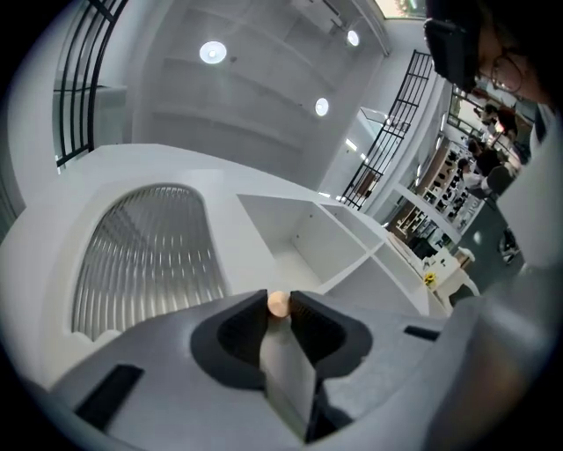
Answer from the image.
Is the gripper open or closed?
The gripper looks nearly closed, with its black fingertips close together.
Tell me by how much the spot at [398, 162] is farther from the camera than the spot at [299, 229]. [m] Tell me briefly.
Roughly 2.24 m.
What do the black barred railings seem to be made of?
Painted metal
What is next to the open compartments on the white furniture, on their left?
An arched, ribbed panel is to the left of the open compartments.
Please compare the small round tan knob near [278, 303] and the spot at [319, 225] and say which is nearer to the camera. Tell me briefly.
The small round tan knob near [278, 303], I think.
